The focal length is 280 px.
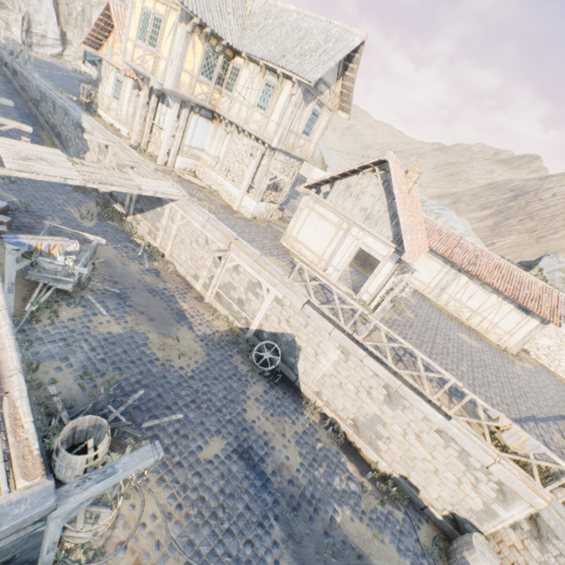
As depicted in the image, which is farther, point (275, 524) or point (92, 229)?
point (92, 229)

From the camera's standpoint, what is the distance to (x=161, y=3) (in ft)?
40.8

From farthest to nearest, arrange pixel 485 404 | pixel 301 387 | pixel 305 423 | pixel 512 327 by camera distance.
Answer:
pixel 512 327 > pixel 301 387 > pixel 305 423 > pixel 485 404

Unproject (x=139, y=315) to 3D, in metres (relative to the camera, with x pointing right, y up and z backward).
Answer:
(-5.59, -1.29, -11.01)

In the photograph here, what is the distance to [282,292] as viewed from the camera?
11.4 m

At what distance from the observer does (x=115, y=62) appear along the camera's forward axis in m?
17.3

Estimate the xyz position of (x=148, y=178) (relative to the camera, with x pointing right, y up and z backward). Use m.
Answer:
(-6.24, 4.84, -13.19)

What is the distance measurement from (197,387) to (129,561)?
4416 mm

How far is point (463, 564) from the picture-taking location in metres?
8.27

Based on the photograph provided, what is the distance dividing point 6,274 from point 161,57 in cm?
1157

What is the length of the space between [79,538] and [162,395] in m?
3.59

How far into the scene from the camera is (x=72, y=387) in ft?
25.7

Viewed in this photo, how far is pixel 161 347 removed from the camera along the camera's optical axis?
10.3 metres

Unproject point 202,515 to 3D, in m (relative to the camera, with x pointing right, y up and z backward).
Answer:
(-1.94, -5.64, -6.85)

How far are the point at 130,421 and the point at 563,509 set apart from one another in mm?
12172

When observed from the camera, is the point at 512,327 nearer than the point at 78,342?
No

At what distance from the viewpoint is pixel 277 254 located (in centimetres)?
1371

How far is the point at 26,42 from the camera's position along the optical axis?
3616 centimetres

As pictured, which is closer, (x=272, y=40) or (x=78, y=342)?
(x=78, y=342)

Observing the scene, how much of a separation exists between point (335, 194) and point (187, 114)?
30.4 feet

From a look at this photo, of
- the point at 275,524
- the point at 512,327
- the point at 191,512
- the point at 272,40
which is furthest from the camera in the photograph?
the point at 512,327

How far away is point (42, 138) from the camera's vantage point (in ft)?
61.5

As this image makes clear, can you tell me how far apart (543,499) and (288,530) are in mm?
7224
